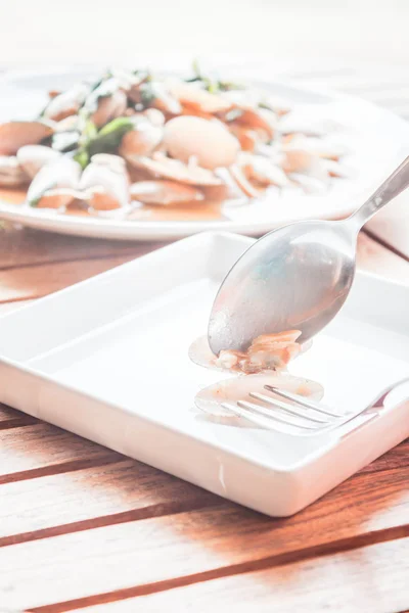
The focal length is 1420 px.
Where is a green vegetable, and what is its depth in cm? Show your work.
Position in the image: (109, 136)
Opposite edges: (88, 153), (131, 119)
Apparent size = √((131 − 88)² + (153 − 119)²) = 55 px
Real size ≈ 3.0 cm
Distance from the camera = focal length × real size ÷ apparent size = 1420 × 3.0 ÷ 55 = 77.5 cm
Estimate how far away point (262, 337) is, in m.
0.547
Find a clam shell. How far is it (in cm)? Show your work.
Position in the image: (174, 170)
Opposite edges: (127, 158), (221, 182)
Apparent size = √((221 − 127)² + (182 − 158)²) = 97 px
Real size ≈ 5.0 cm
Distance from the camera = focal length × real size ÷ apparent size = 1420 × 5.0 ÷ 97 = 73.2 cm
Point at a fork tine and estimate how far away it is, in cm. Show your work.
Position in the image: (271, 415)
Opposite edges: (237, 403), (315, 429)
Apparent size = √((315 − 237)² + (429 − 403)²) = 82 px
Real size ≈ 2.8 cm
Distance from the camera = focal length × real size ÷ apparent size = 1420 × 2.8 ÷ 82 = 48.5 cm
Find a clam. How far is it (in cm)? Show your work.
Position in the image: (250, 385)
Opposite edges: (195, 404), (321, 385)
Apparent size = √((321 − 195)² + (404 − 385)²) = 127 px
Real size ≈ 4.5 cm
Distance from the camera = focal length × real size ÷ apparent size = 1420 × 4.5 ÷ 127 = 50.3 cm
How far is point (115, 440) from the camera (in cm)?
48.5
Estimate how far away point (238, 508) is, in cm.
46.2
